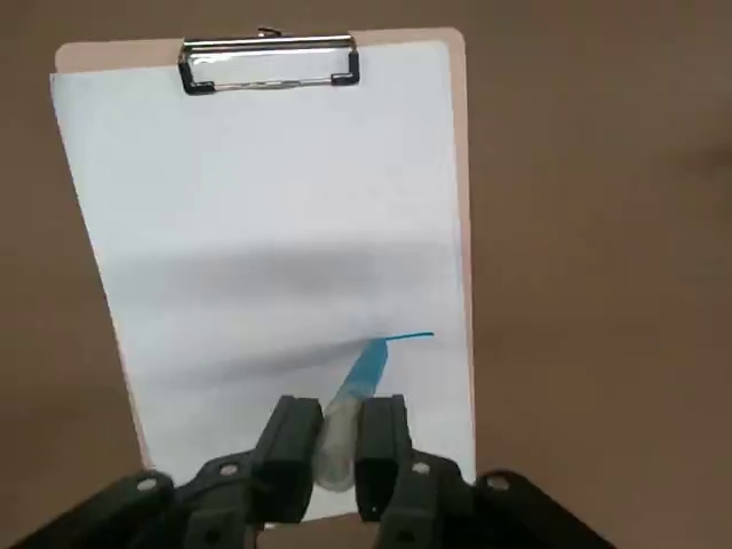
How far is the sheet @ 253,206 from me, looking through this camera? Report lengths in centimetres. Roughly is fine. Use a full sentence.
The sheet @ 253,206 lies at roughly 26 centimeters from the camera.
The spot at pixel 638,468 or the spot at pixel 88,399, which one's closer? Use a full sentence.
Weighing the spot at pixel 88,399 against the spot at pixel 638,468 for camera distance, the nearer is the spot at pixel 88,399.
depth from camera for the spot at pixel 175,17
Report lengths in centimetres. Roughly is fine. Use a full sentence.
The camera sees the spot at pixel 175,17 at a depth of 23 centimeters.
